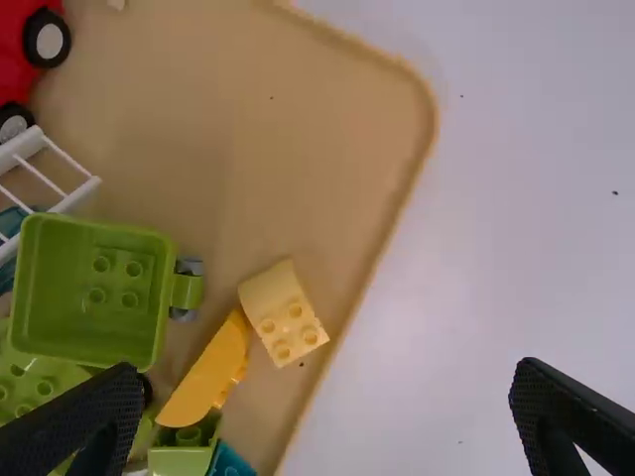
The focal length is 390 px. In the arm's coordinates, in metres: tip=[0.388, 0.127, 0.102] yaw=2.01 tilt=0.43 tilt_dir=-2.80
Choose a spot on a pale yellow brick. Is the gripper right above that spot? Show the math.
Pale yellow brick: at (283, 312)
Spot straight below the gripper: (317, 295)
Error right in the image ≈ -0.018 m
Error up in the image ≈ -0.006 m
Image right, in the arm's axes = (cos(yaw), sin(yaw)) = (cos(2.01), sin(2.01)) = (-0.425, 0.905)
Image up, in the arm's axes = (-sin(yaw), cos(yaw)) = (-0.905, -0.425)
Move = error right · image right + error up · image up = -0.018 · (-0.425, 0.905) + (-0.006) · (-0.905, -0.425) = (0.013, -0.014) m
Target = tip + move = (0.388, 0.127) + (0.013, -0.014) = (0.401, 0.113) m
Length of the move = √(0.013² + (-0.014)²) = 0.019 m
Lined up (within 0.02 m)? 0.019 < 0.02, so yes
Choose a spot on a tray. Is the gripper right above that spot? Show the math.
Tray: at (239, 130)
Spot straight below the gripper: (317, 295)
Error right in the image ≈ -0.043 m
Error up in the image ≈ 0.093 m
Image right, in the arm's axes = (cos(yaw), sin(yaw)) = (cos(2.01), sin(2.01)) = (-0.425, 0.905)
Image up, in the arm's axes = (-sin(yaw), cos(yaw)) = (-0.905, -0.425)
Move = error right · image right + error up · image up = -0.043 · (-0.425, 0.905) + 0.093 · (-0.905, -0.425) = (-0.066, -0.078) m
Target = tip + move = (0.388, 0.127) + (-0.066, -0.078) = (0.322, 0.049) m
Length of the move = √((-0.066)² + (-0.078)²) = 0.102 m
Lined up (within 0.02 m)? 0.102 ≥ 0.02, so no
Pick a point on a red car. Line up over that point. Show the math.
Red car: at (20, 51)
Spot straight below the gripper: (317, 295)
Error right in the image ≈ -0.141 m
Error up in the image ≈ 0.124 m
Image right, in the arm's axes = (cos(yaw), sin(yaw)) = (cos(2.01), sin(2.01)) = (-0.425, 0.905)
Image up, in the arm's axes = (-sin(yaw), cos(yaw)) = (-0.905, -0.425)
Move = error right · image right + error up · image up = -0.141 · (-0.425, 0.905) + 0.124 · (-0.905, -0.425) = (-0.052, -0.180) m
Target = tip + move = (0.388, 0.127) + (-0.052, -0.180) = (0.336, -0.053) m
Length of the move = √((-0.052)² + (-0.180)²) = 0.187 m
Already lined up (within 0.02 m)? 0.187 ≥ 0.02, so no
